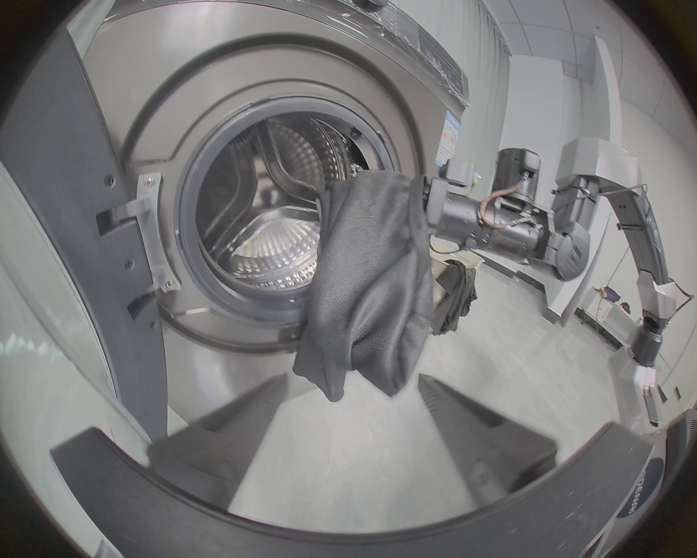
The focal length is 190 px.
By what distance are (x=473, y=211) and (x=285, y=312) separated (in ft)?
0.984

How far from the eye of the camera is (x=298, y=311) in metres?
0.316

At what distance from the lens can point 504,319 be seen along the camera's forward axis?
3.426ft

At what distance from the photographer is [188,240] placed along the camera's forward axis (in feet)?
0.544

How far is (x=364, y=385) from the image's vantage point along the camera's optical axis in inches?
21.70

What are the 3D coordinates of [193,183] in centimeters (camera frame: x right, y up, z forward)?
(-15.4, 9.5, 14.2)

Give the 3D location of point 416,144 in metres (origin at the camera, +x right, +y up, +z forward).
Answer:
(0.117, 0.230, 0.270)

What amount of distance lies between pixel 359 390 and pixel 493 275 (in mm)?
2104

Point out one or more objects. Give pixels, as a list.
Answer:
- garment (370,284)

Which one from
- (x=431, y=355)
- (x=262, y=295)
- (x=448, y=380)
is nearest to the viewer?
(x=262, y=295)

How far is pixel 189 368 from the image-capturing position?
225 millimetres

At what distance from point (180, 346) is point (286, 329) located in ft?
0.555

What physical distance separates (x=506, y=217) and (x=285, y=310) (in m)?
0.336

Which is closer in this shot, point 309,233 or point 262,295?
point 262,295

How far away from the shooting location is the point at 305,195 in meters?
0.505

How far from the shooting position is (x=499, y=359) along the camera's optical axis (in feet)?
2.343

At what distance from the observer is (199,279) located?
0.632ft

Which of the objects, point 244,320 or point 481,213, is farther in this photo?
point 244,320
